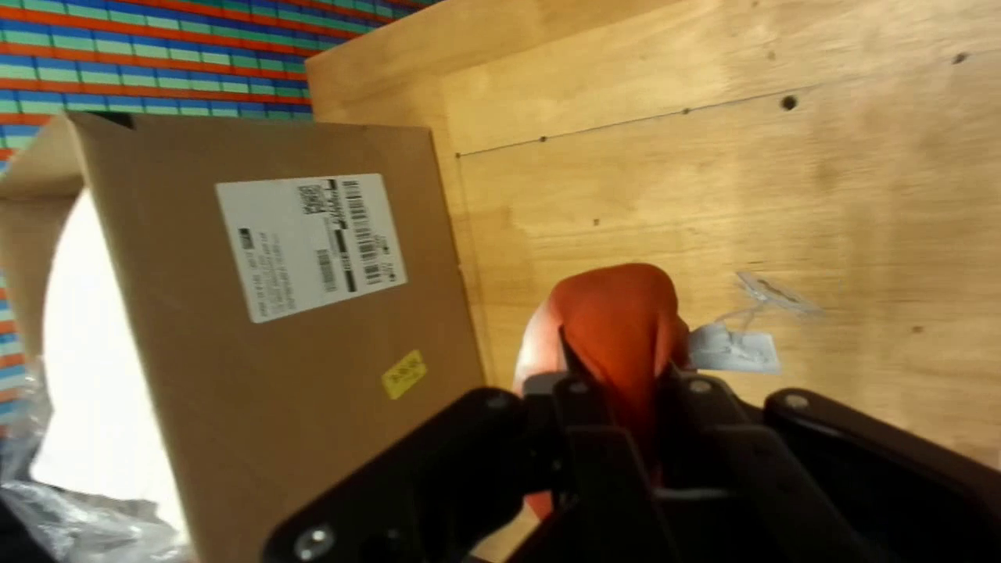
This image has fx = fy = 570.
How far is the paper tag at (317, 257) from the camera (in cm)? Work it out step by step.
True span ≈ 10.4 cm
Opposite edges: (297, 178), (330, 303)
Apparent span = sqrt((330 - 297)^2 + (303 - 178)^2) = 129 px
Distance = focal length * true span / apparent span = 570 * 10.4 / 129 = 46.0 cm
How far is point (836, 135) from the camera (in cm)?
37.8
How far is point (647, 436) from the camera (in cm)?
13.7
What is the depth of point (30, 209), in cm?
52.3
